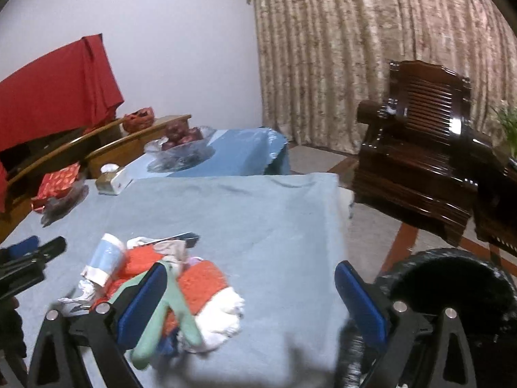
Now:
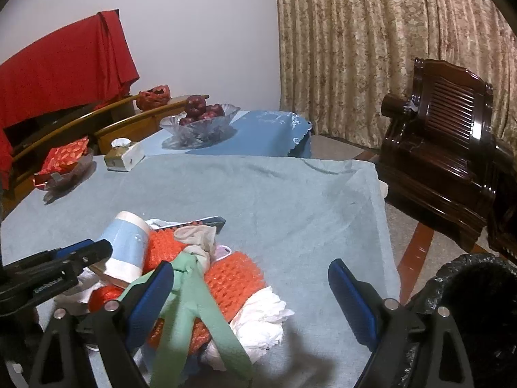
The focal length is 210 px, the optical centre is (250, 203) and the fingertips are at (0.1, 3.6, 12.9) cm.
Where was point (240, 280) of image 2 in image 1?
[206, 281]
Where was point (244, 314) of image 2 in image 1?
[207, 307]
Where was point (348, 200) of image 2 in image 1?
[305, 211]
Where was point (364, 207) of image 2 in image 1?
[318, 217]
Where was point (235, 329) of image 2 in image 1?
[198, 318]
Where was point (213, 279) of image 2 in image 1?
[183, 281]
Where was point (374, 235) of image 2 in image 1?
[324, 241]
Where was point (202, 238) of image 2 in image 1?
[175, 249]
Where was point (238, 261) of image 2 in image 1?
[205, 267]
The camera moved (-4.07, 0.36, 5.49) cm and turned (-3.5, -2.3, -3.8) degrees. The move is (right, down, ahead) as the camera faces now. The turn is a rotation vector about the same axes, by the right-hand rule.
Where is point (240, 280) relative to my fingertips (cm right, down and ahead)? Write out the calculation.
Same point in image 1: (206, 281)
Lens distortion: too large to triangulate
Estimated depth: about 18.6 cm
Right of the camera: about -0.9 cm
Down from the camera: about 7.1 cm
From the fingertips = (right, down, depth) - fingertips = (-0.9, 7.1, 18.6) - (0.1, 3.6, 12.9) = (-1.0, 3.5, 5.7) cm
If I closed now, would that point be between the fingertips? no
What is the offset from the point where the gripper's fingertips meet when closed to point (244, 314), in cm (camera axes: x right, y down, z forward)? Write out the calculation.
Same point in image 1: (207, 307)
Lens distortion: too large to triangulate
Estimated depth: about 16.2 cm
Right of the camera: about -0.5 cm
Down from the camera: about 9.5 cm
From the fingertips = (right, down, depth) - fingertips = (-0.5, 9.5, 16.2) - (0.1, 3.6, 12.9) = (-0.6, 5.9, 3.3) cm
If I closed now, would that point be between the fingertips? no
